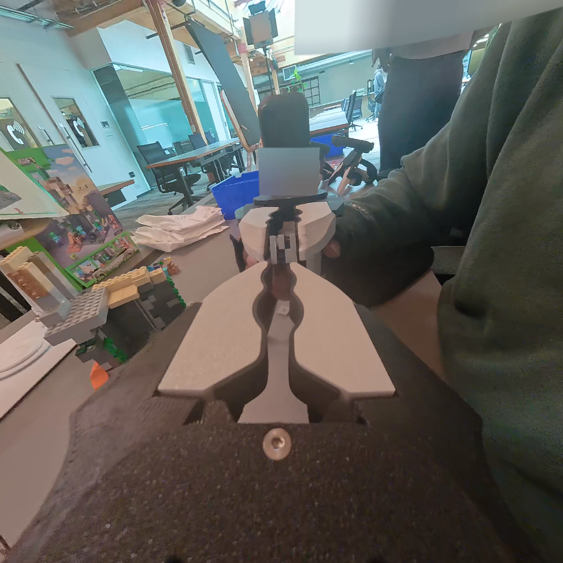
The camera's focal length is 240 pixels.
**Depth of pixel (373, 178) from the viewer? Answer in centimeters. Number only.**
76.0

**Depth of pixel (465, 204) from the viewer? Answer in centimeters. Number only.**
29.8

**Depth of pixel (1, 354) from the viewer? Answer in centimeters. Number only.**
37.0

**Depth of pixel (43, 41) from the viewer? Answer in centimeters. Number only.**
391.7

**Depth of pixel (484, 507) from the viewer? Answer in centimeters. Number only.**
4.4

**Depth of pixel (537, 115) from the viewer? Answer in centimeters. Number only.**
17.3

